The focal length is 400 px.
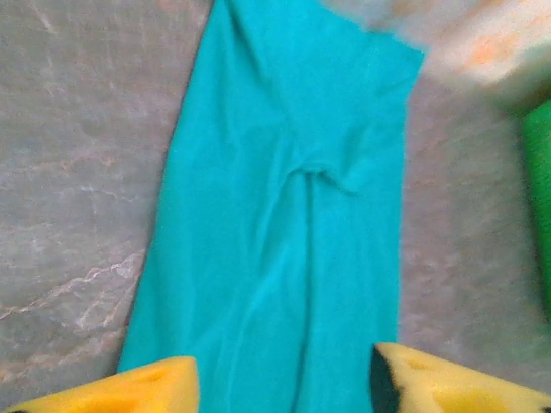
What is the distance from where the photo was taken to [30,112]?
0.233m

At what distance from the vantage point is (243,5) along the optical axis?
0.316 m

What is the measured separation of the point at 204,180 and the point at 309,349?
14.3 centimetres

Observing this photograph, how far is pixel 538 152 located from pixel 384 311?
340 mm

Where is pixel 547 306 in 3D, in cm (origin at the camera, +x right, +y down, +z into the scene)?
(33.0, 12.1, 47.2)

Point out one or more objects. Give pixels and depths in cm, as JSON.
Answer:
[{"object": "cloth", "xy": [283, 227], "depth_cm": 29.6}]

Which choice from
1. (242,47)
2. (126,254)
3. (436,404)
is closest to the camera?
(436,404)

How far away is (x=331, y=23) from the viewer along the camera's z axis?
37.4cm

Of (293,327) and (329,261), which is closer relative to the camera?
(293,327)

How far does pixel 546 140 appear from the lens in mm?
498

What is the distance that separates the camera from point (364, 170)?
0.353 m

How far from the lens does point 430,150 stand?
1.385ft

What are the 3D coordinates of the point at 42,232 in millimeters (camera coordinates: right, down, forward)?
(-130, 15, 221)

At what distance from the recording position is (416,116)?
1.386 ft

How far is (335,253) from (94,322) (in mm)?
181

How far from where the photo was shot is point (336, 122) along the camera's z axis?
345 millimetres

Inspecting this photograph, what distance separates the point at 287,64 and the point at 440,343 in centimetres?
28.8

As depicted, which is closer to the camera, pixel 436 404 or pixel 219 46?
pixel 436 404
